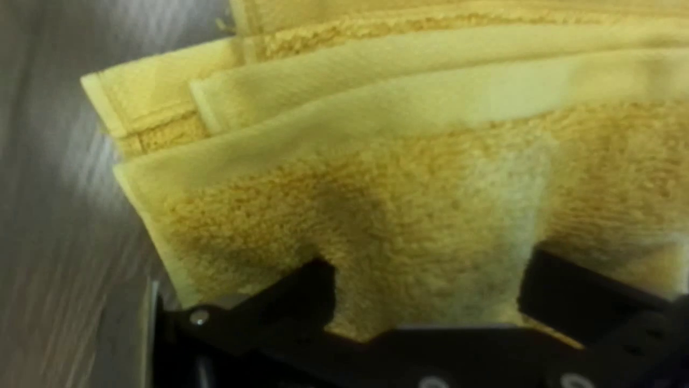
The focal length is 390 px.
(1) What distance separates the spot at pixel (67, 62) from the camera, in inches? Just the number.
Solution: 4.3
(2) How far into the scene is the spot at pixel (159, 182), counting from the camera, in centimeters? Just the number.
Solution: 12.2
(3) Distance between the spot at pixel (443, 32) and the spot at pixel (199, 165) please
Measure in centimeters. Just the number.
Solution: 8.2
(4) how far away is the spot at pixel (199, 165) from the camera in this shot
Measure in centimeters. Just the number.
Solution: 12.1
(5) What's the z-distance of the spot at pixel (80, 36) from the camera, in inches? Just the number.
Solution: 4.2
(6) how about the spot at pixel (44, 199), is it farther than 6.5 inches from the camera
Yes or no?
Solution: No
